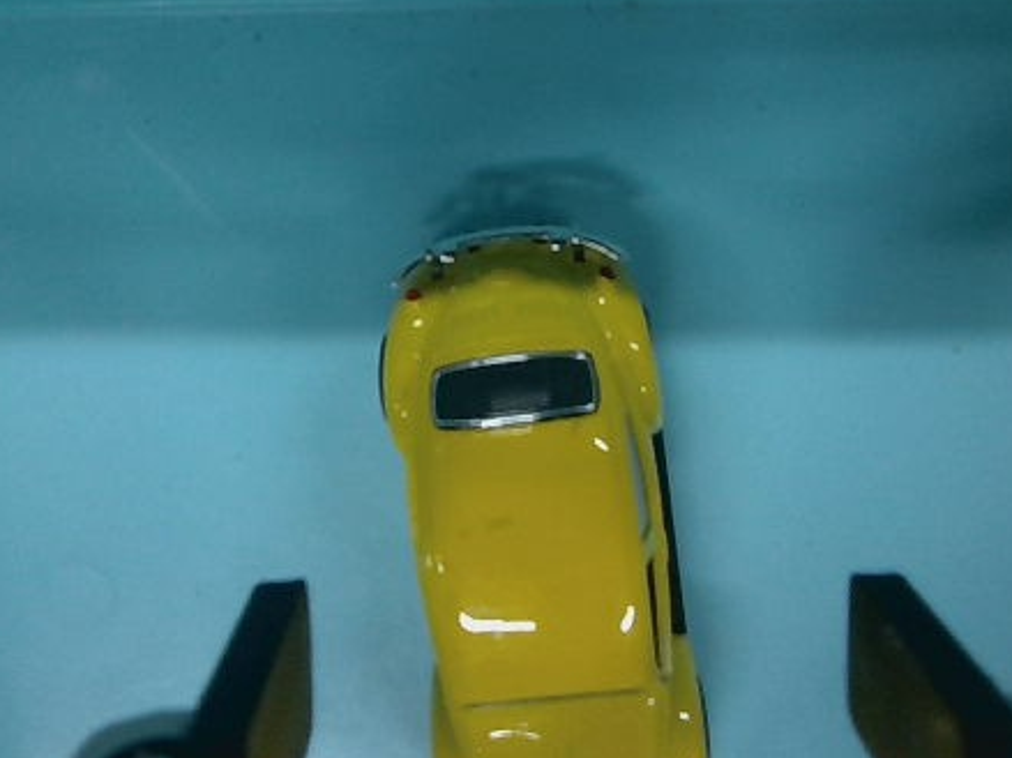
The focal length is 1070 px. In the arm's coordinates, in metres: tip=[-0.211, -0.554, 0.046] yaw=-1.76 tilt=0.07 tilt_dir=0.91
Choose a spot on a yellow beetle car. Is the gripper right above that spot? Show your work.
Yellow beetle car: at (519, 381)
Where the gripper would land: (576, 609)
Offset right in the image ≈ -0.008 m
Offset up in the image ≈ 0.035 m
Image right, in the arm's axes = (cos(yaw), sin(yaw)) = (cos(-1.76), sin(-1.76)) = (-0.188, -0.982)
Image up, in the arm's axes = (-sin(yaw), cos(yaw)) = (0.982, -0.188)
Move = offset right · image right + offset up · image up = -0.008 · (-0.188, -0.982) + 0.035 · (0.982, -0.188) = (0.036, 0.001) m
New position = tip + move = (-0.211, -0.554) + (0.036, 0.001) = (-0.175, -0.553) m
Distance to move = √(0.036² + 0.001²) = 0.036 m
Lined up (within 0.02 m)? 0.036 ≥ 0.02, so no
